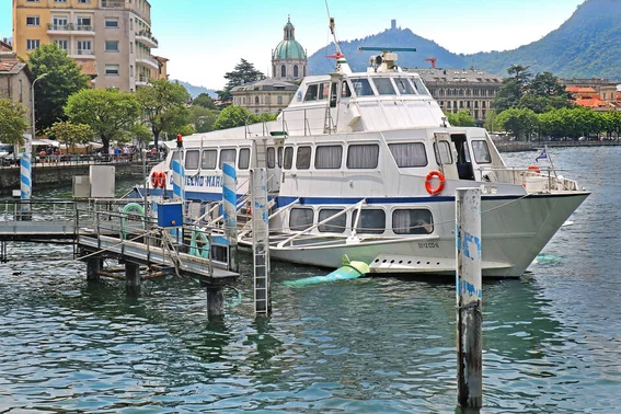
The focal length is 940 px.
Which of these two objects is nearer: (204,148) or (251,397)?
(251,397)

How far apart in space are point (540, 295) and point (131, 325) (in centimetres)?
1168

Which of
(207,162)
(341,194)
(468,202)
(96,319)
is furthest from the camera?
(207,162)

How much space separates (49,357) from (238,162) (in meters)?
15.7

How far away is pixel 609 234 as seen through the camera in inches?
1666

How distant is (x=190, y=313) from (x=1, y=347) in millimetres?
5273

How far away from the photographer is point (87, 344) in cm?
2191

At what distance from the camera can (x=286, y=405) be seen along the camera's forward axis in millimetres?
17625

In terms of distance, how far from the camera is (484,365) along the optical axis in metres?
19.9

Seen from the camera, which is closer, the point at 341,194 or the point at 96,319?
the point at 96,319

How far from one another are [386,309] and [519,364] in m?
5.74

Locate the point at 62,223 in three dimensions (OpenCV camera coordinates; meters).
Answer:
(-7.94, 0.54, 30.18)

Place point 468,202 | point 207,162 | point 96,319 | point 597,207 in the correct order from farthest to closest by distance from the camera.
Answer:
1. point 597,207
2. point 207,162
3. point 96,319
4. point 468,202

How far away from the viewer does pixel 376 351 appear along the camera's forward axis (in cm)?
2112

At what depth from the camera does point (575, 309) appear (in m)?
25.4

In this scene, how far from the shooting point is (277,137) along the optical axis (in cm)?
3303

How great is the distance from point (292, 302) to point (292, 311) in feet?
3.56

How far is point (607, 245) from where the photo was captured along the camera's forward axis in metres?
38.6

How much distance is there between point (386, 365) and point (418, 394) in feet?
6.64

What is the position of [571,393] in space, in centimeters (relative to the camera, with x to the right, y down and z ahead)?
(504, 361, 1818)

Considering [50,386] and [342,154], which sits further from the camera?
[342,154]

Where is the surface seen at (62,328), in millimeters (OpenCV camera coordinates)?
(-6217, 3039, 23613)

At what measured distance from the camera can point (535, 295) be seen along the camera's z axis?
2712cm
